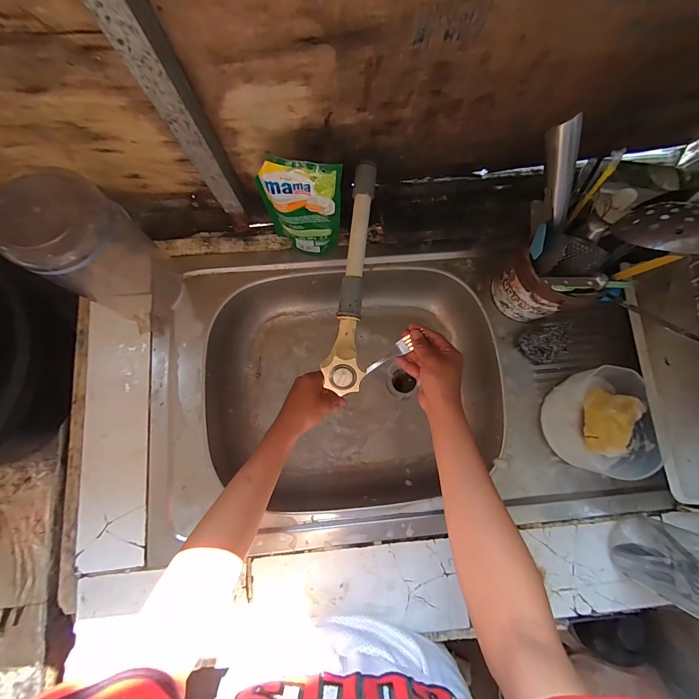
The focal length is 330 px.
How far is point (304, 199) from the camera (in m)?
0.45
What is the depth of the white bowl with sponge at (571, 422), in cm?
48.3
